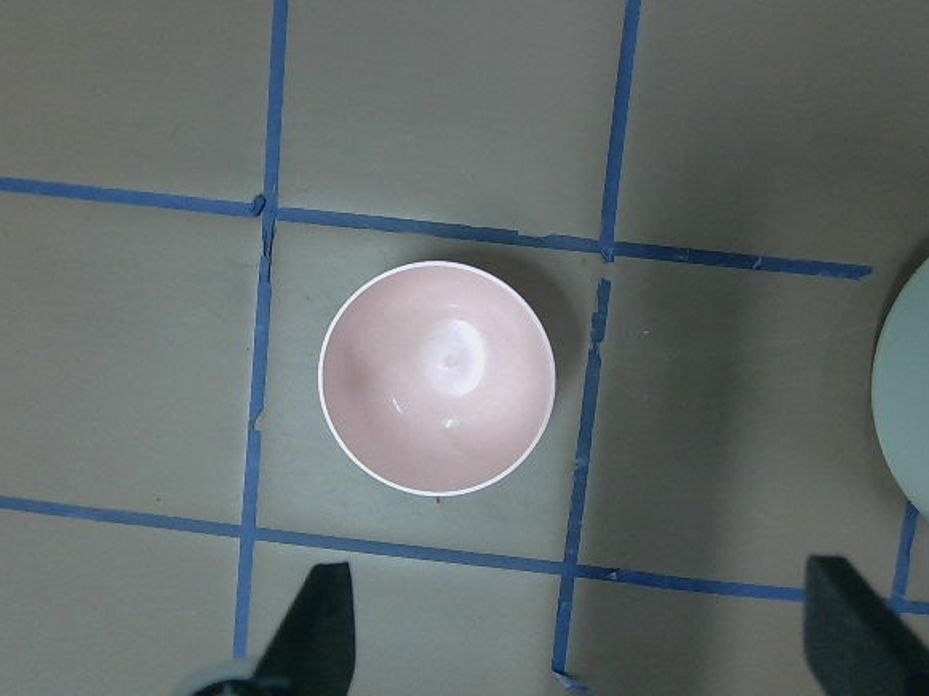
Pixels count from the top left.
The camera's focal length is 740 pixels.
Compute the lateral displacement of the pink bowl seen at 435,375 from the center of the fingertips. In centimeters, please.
7.2cm left

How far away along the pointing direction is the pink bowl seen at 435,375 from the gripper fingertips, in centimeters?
36.0cm

